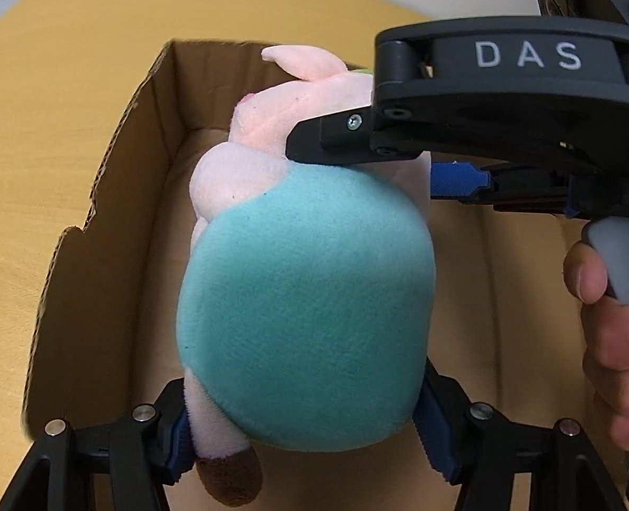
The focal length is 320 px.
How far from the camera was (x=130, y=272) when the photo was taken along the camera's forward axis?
0.161 m

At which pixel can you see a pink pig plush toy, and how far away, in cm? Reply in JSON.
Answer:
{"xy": [309, 296], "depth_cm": 8.2}

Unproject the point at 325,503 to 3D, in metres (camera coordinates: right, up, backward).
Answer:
(0.008, -0.157, -0.162)

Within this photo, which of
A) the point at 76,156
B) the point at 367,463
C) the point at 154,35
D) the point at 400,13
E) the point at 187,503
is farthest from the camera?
the point at 400,13

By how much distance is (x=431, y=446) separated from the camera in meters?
0.077

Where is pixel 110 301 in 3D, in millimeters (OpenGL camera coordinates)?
(-102, -23, -138)

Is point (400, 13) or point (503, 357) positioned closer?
point (503, 357)

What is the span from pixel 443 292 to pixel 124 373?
23.1 centimetres

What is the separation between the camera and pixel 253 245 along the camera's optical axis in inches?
3.25

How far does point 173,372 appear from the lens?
166 millimetres

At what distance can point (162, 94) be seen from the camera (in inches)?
6.81

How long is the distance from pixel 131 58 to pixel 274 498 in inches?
15.85

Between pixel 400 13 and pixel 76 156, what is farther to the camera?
pixel 400 13

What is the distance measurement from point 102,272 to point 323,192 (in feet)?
0.368

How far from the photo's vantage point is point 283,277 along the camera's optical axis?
82mm

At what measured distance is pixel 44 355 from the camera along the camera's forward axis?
0.271 ft

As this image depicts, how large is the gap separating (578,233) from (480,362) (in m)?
0.222

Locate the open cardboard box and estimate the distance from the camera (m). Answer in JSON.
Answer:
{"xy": [119, 148], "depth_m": 0.134}

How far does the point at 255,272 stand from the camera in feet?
0.268
